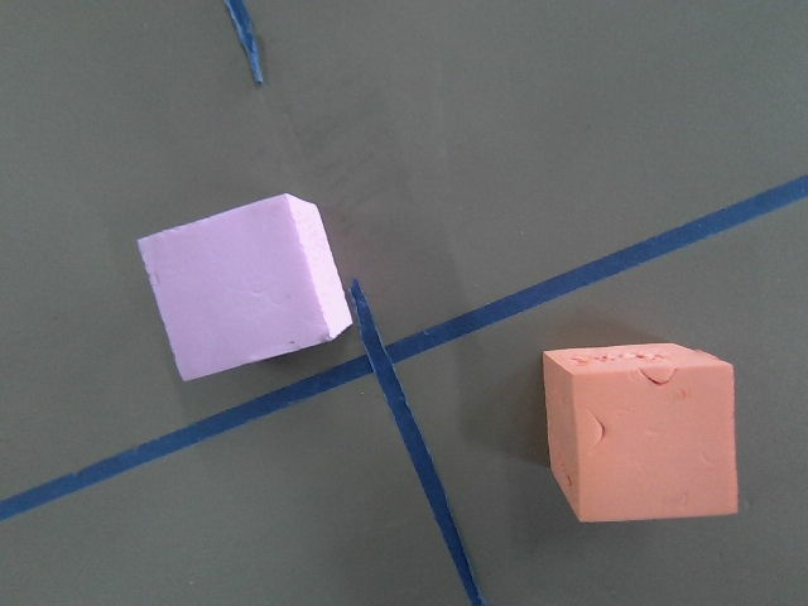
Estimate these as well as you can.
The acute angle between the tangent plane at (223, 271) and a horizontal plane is 1 degree.
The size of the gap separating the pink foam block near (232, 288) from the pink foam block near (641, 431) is 9 centimeters.
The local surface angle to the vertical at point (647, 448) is 87 degrees.
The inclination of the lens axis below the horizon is 85 degrees.
